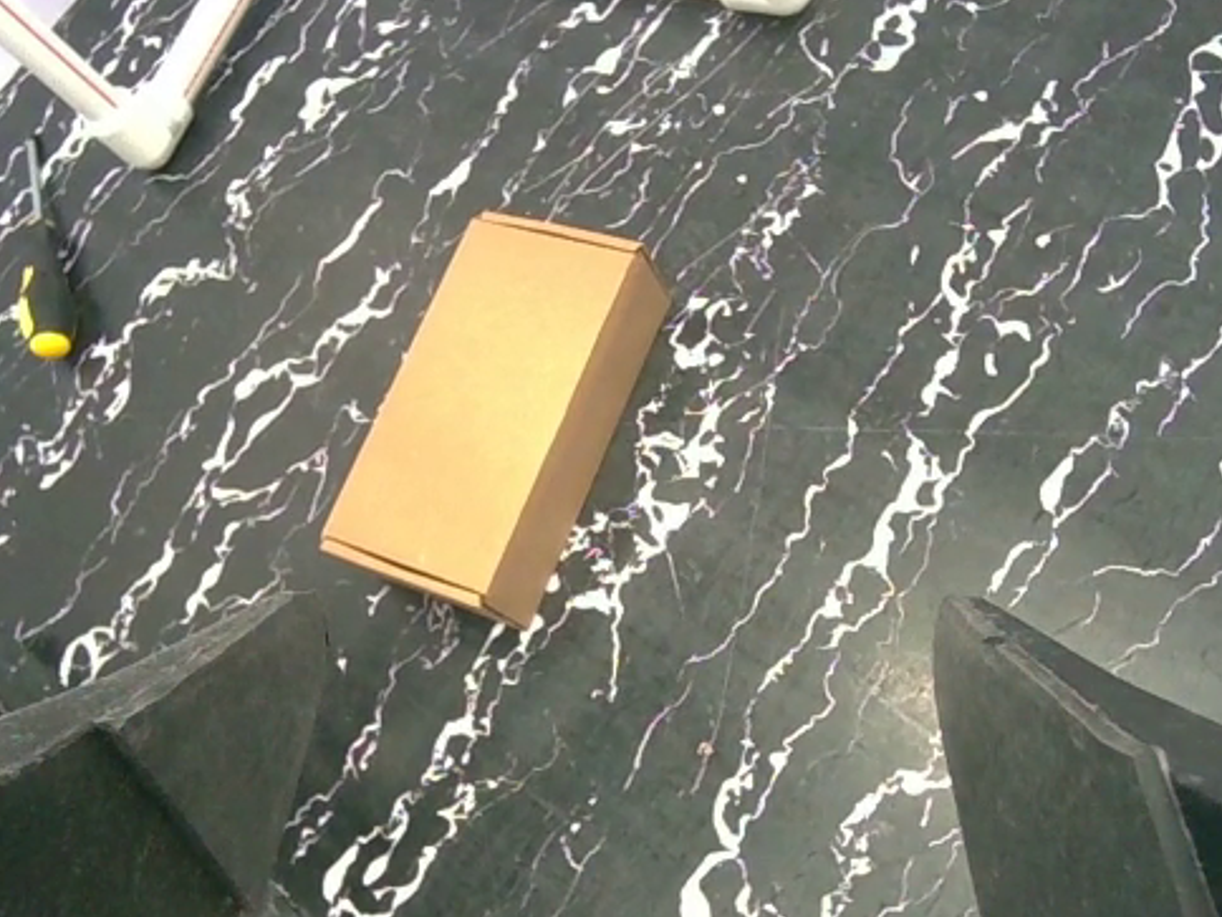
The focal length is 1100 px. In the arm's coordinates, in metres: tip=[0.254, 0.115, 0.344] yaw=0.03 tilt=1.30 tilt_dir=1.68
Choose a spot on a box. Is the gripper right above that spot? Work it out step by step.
Box: pixel (493, 425)
Spot straight below the gripper: (872, 853)
Gap right in the image ≈ -0.149 m
Gap up in the image ≈ 0.185 m
Image right, in the arm's axes = (cos(yaw), sin(yaw)) = (cos(0.03), sin(0.03)) = (1.000, 0.030)
Image up, in the arm's axes = (-sin(yaw), cos(yaw)) = (-0.030, 1.000)
Move = gap right × image right + gap up × image up = -0.149 × (1.000, 0.030) + 0.185 × (-0.030, 1.000) = (-0.155, 0.181) m
New position = tip + move = (0.254, 0.115) + (-0.155, 0.181) = (0.099, 0.296) m
Distance to move = √((-0.155)² + 0.181²) = 0.238 m
Lined up (within 0.02 m)? 0.238 ≥ 0.02, so no
